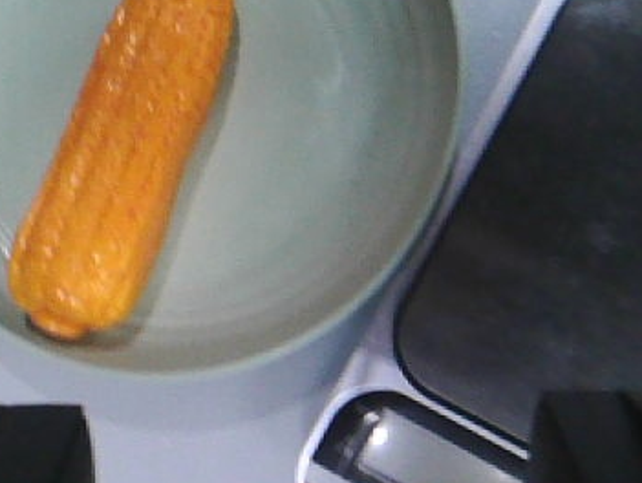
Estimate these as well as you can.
Q: how far away is the spot at [350, 185] from the camera in this shot
[A] 0.648 m
[B] 0.299 m
[C] 0.138 m
[D] 0.064 m
A: B
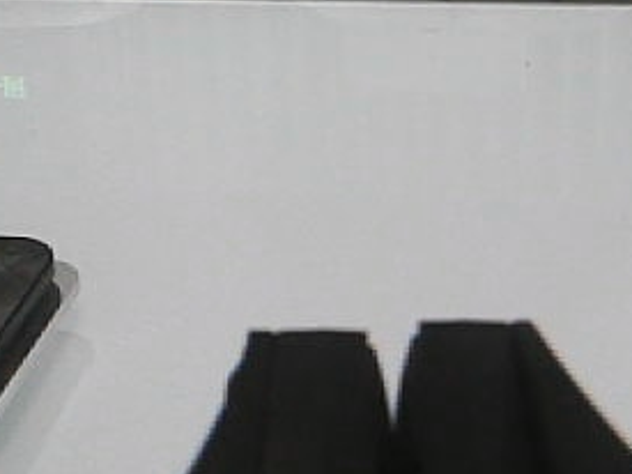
Q: how far away is the spot at [136, 93] from the camera in this shot
[A] 1.073 m
[B] 1.608 m
[C] 0.716 m
[D] 2.410 m
A: C
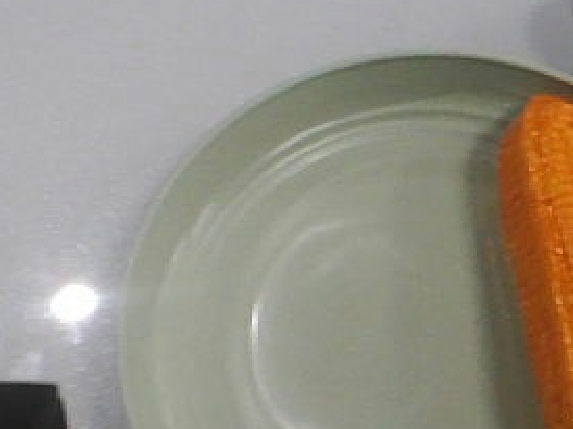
Q: how far away is the plate at [326, 332] from the camera in this shot
[A] 0.513 m
[B] 0.221 m
[C] 0.337 m
[D] 0.145 m
A: C
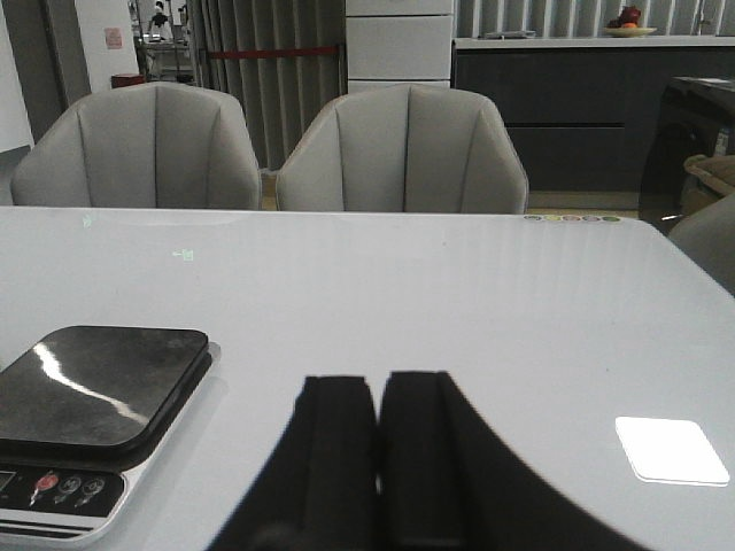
Q: how far away is the scale at [98, 383] from the camera in this shot
[A] 0.211 m
[B] 0.112 m
[C] 0.751 m
[D] 0.398 m
A: D
